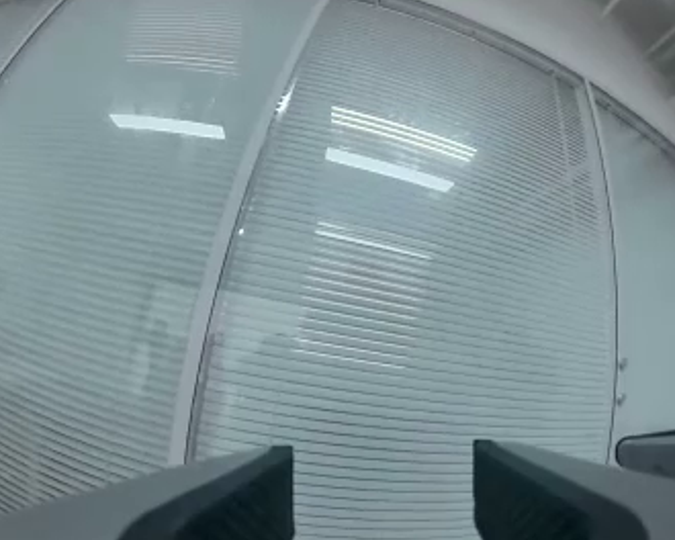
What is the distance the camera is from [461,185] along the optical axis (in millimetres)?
601

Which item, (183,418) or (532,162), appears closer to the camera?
(183,418)

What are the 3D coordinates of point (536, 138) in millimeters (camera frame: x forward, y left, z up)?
(671, -499, 354)

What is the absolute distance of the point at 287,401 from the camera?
0.466 meters

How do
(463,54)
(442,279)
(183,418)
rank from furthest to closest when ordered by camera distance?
(463,54)
(442,279)
(183,418)

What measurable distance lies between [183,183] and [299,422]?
449 millimetres

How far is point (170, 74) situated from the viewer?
0.560m

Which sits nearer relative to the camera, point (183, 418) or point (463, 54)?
point (183, 418)

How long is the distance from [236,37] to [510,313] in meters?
0.833

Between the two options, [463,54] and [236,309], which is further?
[463,54]

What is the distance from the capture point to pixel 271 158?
55.7 centimetres

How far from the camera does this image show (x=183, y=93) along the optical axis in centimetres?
55.5

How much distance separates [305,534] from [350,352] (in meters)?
0.329

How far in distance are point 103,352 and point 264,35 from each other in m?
0.706

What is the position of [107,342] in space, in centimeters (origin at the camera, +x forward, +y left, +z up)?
(43.9, 37.4, -10.8)

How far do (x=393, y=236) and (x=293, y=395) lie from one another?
0.326 meters

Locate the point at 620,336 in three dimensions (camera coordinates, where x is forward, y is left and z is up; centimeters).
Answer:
(56.9, -70.2, -15.3)

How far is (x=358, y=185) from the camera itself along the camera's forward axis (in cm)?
56.9

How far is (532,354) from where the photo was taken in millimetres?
534

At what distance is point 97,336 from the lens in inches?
17.24

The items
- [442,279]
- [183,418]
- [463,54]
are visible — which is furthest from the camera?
[463,54]

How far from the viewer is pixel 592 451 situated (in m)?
0.499

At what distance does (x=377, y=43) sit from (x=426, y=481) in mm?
957
